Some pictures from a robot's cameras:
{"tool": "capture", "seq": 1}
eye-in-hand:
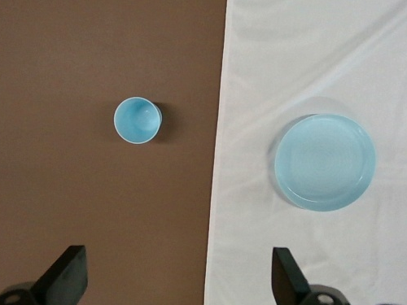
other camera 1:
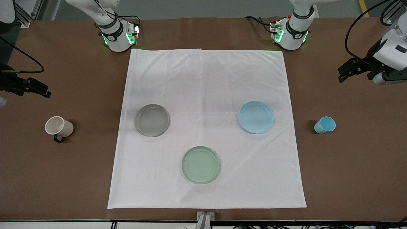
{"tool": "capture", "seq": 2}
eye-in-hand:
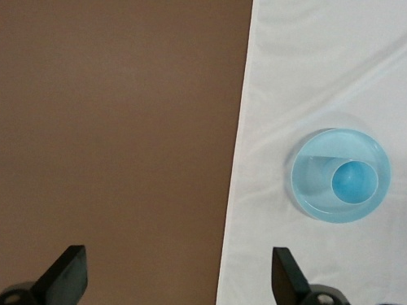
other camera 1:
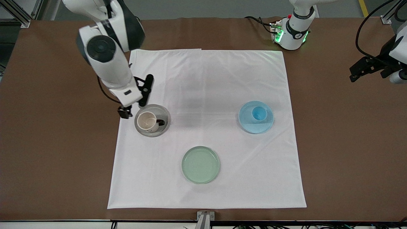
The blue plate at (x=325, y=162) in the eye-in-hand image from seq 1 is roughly 19.0 cm across.
